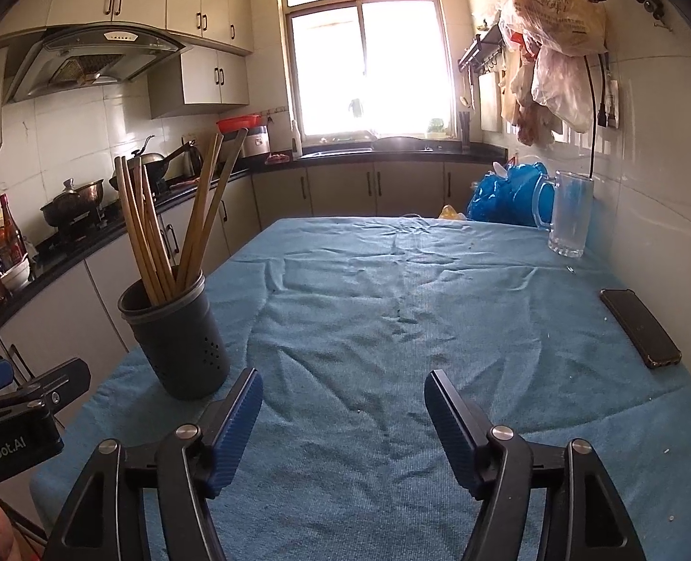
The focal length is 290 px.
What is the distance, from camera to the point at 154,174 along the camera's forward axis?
1.07 meters

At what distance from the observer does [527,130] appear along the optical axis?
2.758 feet

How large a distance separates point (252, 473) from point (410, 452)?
11.1cm

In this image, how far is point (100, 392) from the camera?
217 mm

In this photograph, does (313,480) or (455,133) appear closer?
(313,480)

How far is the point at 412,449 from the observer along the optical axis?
17.6cm

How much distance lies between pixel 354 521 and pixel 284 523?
4.3 cm

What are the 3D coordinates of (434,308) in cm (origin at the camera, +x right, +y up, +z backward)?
(10.3, -3.1, -32.6)

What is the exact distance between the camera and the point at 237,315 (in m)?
0.34

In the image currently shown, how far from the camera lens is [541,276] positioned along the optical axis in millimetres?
370

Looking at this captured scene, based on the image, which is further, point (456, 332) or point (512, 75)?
point (512, 75)

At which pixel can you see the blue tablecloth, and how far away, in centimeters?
[396, 311], 32.5 centimeters

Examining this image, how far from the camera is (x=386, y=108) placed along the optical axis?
1.79 metres

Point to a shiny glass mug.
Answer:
[568,215]

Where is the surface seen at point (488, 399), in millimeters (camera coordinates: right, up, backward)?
(118, -96, -205)

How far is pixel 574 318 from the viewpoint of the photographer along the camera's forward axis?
27.9 centimetres

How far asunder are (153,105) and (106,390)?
181.0 cm

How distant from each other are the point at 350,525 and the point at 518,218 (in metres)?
0.80
